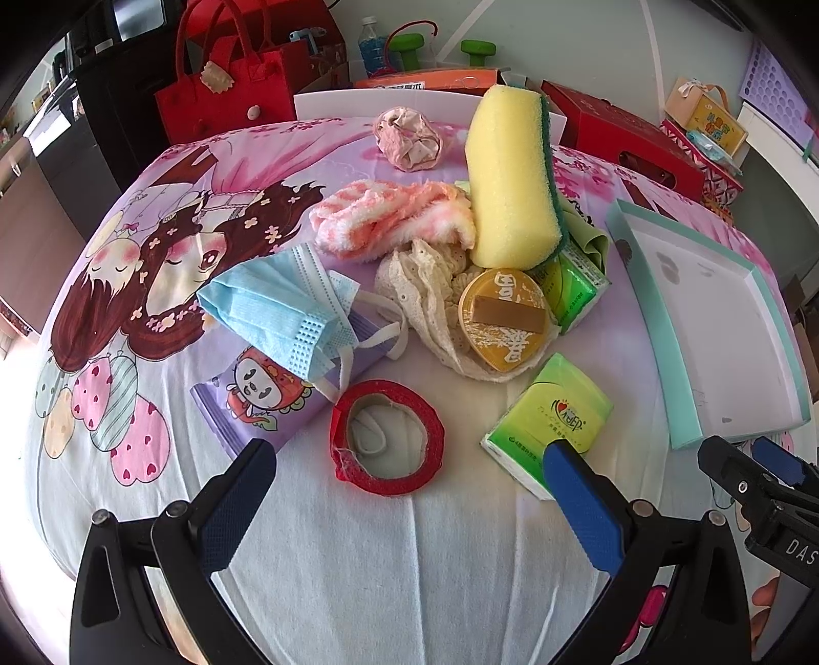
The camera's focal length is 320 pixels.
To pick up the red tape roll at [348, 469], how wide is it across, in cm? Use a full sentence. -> From the image, the width of the red tape roll at [348, 469] is estimated at 5.3 cm.
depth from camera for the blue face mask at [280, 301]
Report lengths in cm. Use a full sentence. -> The camera sees the blue face mask at [280, 301] at a depth of 13.1 cm.
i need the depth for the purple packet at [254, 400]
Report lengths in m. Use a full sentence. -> The depth of the purple packet at [254, 400] is 0.137 m.
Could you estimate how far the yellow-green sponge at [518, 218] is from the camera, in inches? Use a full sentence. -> In camera coordinates, the yellow-green sponge at [518, 218] has a depth of 4.7 in.
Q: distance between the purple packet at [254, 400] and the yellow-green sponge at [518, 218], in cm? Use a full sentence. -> In the real scene, the purple packet at [254, 400] and the yellow-green sponge at [518, 218] are separated by 14.5 cm, point to point.
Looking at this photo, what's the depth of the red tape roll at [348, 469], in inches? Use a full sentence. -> The red tape roll at [348, 469] is at a depth of 5.3 in.
